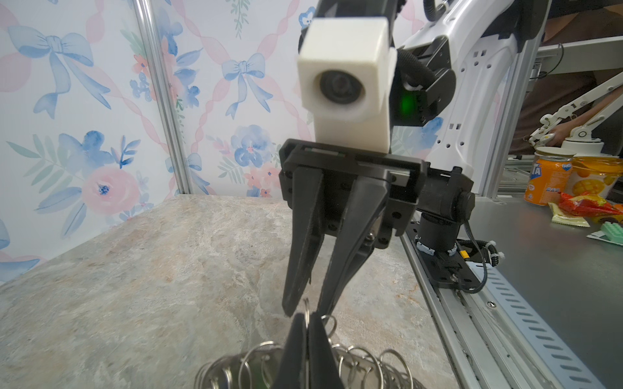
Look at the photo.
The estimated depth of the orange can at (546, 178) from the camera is 542 mm.
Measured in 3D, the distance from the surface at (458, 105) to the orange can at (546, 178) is 413 mm.
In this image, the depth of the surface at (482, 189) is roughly 648 mm.
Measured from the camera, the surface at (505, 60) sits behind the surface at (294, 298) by 203 mm.
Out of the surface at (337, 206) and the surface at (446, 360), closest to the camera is the surface at (337, 206).
